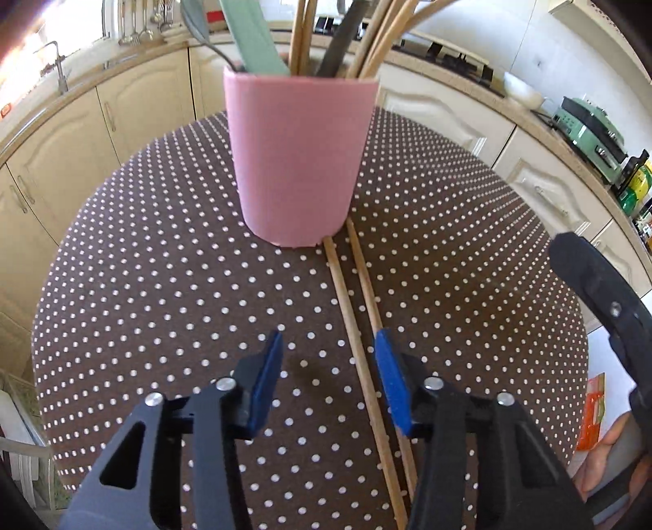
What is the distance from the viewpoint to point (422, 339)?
14.2 cm

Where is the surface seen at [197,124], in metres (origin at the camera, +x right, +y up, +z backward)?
(-0.168, 0.191, -0.249)

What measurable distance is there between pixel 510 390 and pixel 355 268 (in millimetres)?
144

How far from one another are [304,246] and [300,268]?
0.66 inches

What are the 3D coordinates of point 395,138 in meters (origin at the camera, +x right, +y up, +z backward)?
(0.085, 0.169, -0.275)

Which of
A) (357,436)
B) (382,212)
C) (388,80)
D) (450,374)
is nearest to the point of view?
(357,436)

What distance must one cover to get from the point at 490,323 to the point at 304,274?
0.456 feet

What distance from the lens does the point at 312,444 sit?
10.4 cm

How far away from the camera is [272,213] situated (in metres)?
0.14

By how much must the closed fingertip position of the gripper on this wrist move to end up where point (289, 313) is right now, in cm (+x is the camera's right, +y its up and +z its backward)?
(-2.2, 1.1, -1.0)

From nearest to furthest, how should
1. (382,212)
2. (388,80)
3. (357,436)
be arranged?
(357,436) → (382,212) → (388,80)

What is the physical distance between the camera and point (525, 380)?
0.433 feet

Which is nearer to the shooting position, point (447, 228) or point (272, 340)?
point (272, 340)

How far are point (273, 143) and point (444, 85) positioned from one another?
58.5 cm

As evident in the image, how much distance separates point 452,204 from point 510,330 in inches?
5.12

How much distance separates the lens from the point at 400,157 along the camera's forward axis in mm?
247

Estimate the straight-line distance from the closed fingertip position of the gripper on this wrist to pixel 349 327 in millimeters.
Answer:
15

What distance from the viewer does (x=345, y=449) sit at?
0.10m

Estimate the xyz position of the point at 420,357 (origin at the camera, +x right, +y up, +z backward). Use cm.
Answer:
(5.4, -5.0, -13.6)

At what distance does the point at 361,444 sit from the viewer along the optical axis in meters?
0.11

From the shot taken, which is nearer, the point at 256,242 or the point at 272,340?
the point at 272,340

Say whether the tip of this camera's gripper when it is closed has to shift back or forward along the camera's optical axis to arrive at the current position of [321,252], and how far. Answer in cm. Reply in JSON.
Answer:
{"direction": "forward", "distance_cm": 3.6}

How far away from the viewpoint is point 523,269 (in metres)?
0.19

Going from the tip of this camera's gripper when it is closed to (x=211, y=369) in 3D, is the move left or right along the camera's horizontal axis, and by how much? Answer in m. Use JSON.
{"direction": "left", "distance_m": 0.062}

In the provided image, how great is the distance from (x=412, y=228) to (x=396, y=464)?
0.17m

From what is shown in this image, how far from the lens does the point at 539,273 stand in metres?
0.19
